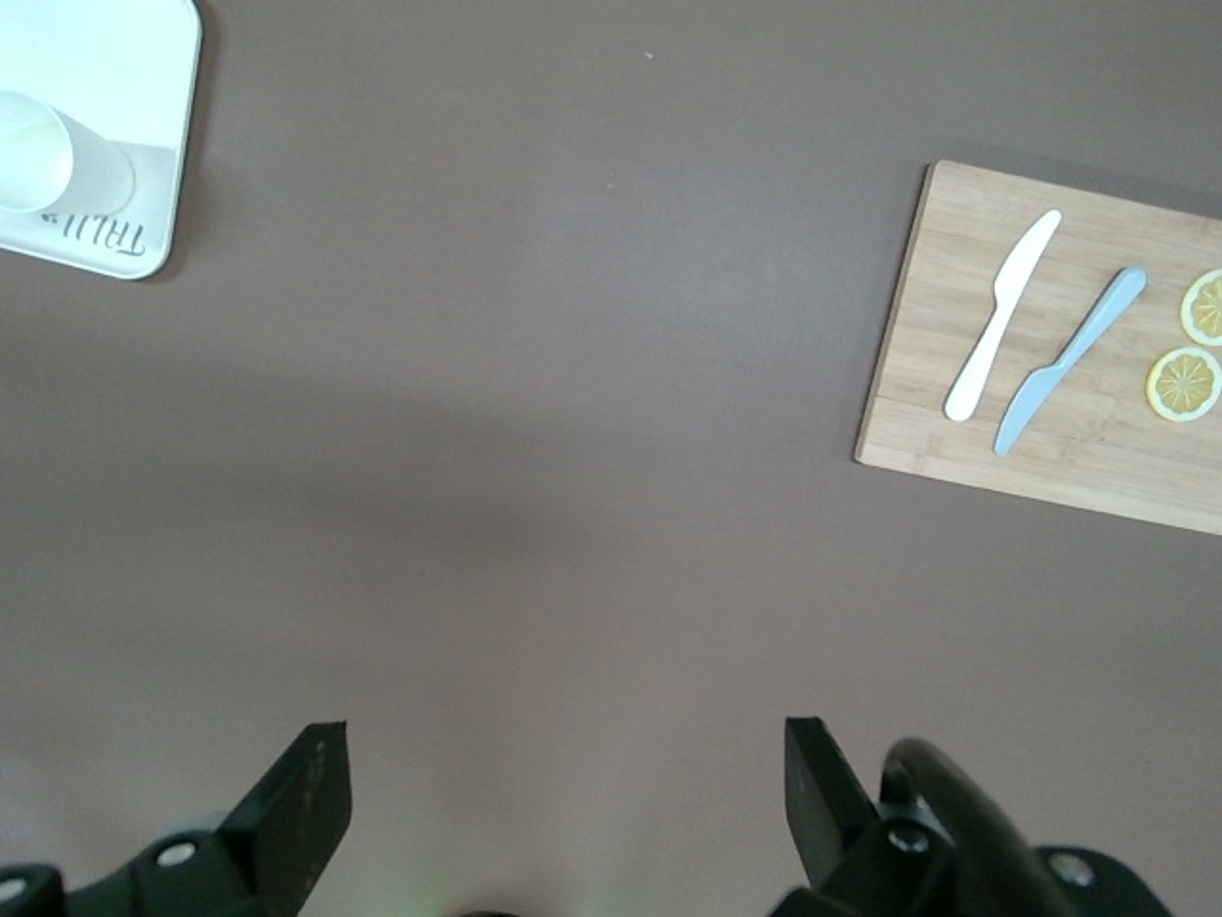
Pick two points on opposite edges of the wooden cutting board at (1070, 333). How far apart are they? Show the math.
True span ≈ 23.9 cm
Edges: (1037, 497), (1099, 195)
Apparent span = √((1099 - 1037)² + (497 - 195)²) = 308 px
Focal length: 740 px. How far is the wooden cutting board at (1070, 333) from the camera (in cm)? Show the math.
Depth = focal length × true span / apparent span = 740 × 23.9 / 308 = 57.4 cm
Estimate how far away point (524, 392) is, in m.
0.594
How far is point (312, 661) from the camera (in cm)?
63.1
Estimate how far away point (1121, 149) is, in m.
0.566
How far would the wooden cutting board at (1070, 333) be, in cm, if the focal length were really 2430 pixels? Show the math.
Depth = focal length × true span / apparent span = 2430 × 23.9 / 308 = 188.6 cm
